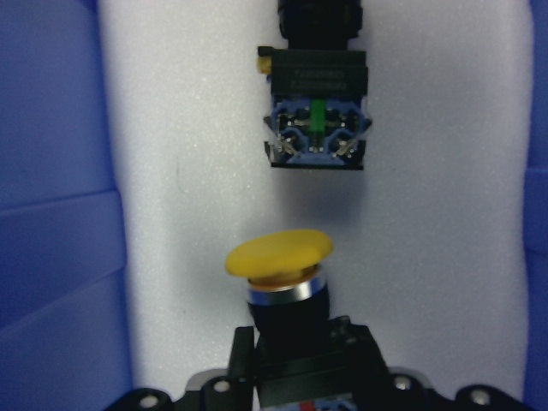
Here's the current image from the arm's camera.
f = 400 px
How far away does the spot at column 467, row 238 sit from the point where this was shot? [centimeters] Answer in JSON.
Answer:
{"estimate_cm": 16.7}
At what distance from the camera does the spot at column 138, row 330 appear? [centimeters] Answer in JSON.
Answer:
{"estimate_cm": 17.5}
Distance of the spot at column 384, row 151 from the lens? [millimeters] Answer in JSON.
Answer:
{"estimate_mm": 164}
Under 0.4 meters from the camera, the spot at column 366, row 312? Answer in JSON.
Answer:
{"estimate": true}
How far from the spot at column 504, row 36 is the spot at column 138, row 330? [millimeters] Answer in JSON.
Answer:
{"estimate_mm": 195}
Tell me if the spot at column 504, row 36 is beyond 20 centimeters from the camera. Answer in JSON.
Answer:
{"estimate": false}
